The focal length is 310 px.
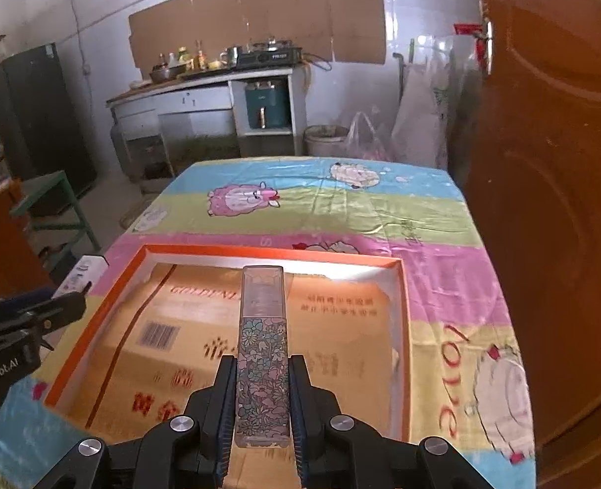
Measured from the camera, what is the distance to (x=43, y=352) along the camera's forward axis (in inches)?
9.65

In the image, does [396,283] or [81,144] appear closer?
[396,283]

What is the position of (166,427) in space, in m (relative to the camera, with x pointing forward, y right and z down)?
(0.063, -0.034, 0.047)

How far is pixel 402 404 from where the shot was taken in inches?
7.72

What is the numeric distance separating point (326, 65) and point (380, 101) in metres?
0.407

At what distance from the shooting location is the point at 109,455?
0.051 m

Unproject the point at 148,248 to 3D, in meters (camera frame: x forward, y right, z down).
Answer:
(0.345, -0.187, 0.001)

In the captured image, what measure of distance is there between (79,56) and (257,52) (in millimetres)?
1823

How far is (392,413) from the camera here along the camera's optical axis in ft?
0.665

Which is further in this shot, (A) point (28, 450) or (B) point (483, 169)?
(B) point (483, 169)

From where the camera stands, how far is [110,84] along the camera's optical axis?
6.387 feet

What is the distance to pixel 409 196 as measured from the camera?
18.48 inches

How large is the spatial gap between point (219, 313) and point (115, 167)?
109.15 inches

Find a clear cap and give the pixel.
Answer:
(263,293)

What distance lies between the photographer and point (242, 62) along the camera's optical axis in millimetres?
1369

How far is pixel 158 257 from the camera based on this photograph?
1.153 ft

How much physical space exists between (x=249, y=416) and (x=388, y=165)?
55.0 centimetres

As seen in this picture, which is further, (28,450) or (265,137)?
(265,137)
